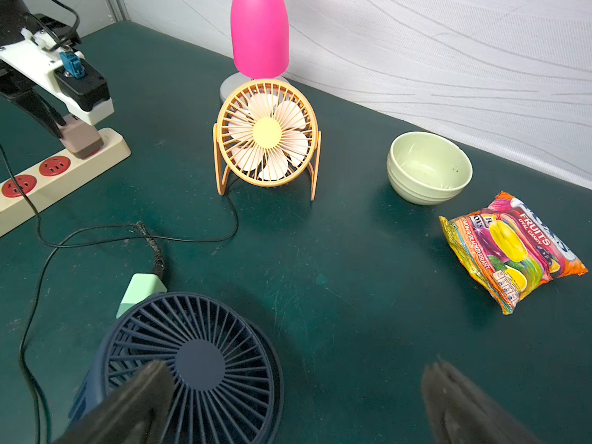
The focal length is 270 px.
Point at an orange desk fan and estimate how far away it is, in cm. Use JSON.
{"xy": [266, 135], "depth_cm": 35.7}
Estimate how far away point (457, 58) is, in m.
0.462
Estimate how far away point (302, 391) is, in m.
0.273
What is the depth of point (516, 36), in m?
0.410
